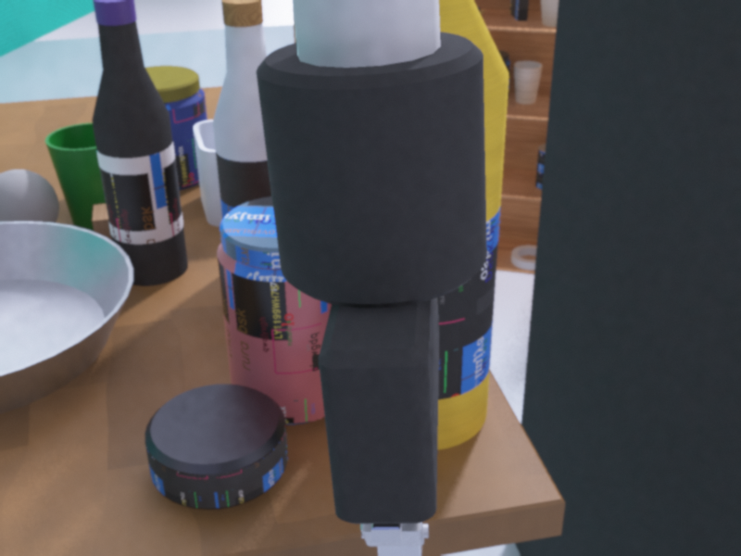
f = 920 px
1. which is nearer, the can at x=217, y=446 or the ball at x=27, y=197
The can.
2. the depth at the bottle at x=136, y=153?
0.715 meters.
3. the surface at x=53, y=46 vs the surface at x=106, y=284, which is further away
The surface at x=53, y=46.
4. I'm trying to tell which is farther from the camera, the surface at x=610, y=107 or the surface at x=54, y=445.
The surface at x=610, y=107.
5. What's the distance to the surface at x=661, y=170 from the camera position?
1.057 meters.
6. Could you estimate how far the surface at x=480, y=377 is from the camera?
0.580 meters.
